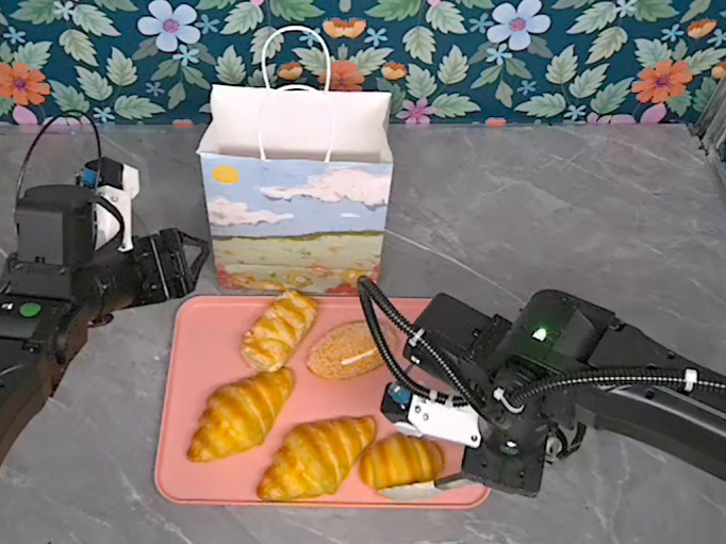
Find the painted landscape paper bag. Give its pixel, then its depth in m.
(298, 179), 0.855 m
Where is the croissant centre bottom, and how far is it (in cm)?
(315, 458), 85.5 cm
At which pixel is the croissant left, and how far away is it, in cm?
(238, 415), 88.5 cm
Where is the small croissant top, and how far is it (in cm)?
(287, 316), 97.2 cm
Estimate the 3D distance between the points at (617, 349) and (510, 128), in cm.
78.3
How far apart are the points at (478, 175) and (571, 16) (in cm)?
26.2
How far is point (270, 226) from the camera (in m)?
0.918
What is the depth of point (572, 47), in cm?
115.8
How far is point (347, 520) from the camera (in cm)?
86.7
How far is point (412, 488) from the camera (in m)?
0.814
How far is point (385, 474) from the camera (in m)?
0.850
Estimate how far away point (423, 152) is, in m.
1.199
